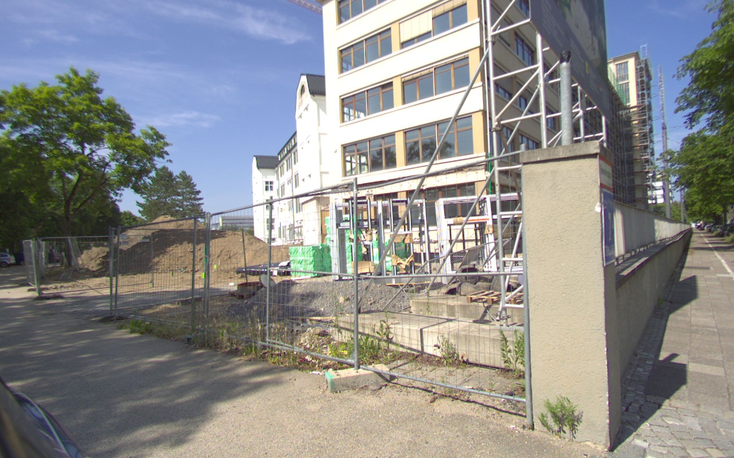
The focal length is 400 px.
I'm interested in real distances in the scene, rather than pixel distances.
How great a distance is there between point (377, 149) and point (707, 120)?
62.4 feet

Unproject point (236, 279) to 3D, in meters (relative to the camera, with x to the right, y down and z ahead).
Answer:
(-5.88, 2.22, 18.07)

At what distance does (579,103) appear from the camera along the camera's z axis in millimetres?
2847

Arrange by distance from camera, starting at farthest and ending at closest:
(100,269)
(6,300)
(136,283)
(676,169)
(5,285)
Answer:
(100,269), (676,169), (5,285), (136,283), (6,300)

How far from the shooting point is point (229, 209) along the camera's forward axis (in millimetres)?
5946

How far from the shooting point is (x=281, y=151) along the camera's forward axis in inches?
3085

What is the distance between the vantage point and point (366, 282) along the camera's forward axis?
1068 centimetres

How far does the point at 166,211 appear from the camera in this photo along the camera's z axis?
78.1 metres

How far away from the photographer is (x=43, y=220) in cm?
5070

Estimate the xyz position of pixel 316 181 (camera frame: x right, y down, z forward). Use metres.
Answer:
(-5.42, -5.04, 43.67)

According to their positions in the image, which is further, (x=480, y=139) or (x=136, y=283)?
(x=480, y=139)

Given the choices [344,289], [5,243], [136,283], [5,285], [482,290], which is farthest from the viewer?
[5,243]

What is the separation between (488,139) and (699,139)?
10505 millimetres

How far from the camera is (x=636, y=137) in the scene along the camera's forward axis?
63219mm

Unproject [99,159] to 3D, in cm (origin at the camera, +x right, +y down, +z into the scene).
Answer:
(-1786, -449, 2681)

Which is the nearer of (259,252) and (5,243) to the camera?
(259,252)

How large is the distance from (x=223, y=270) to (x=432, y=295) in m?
12.9

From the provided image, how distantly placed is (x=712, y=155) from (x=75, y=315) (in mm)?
29464

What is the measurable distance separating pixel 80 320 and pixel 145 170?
53.6 ft

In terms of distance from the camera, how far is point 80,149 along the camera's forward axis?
2164 cm

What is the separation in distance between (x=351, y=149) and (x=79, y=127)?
59.0 ft

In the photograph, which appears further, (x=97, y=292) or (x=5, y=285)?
(x=5, y=285)

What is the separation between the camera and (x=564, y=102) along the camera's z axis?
113 inches
